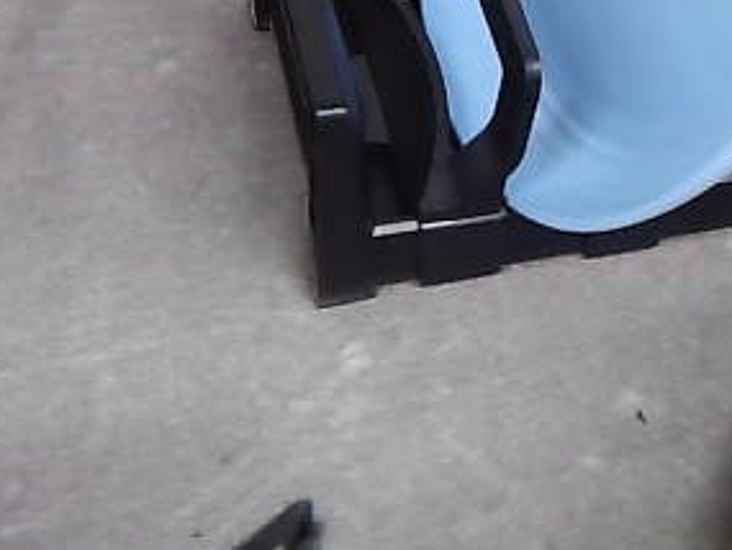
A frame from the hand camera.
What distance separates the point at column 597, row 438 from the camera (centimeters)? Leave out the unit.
31.4
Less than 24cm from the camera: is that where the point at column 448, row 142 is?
no
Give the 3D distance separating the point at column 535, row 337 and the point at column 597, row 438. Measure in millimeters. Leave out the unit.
35
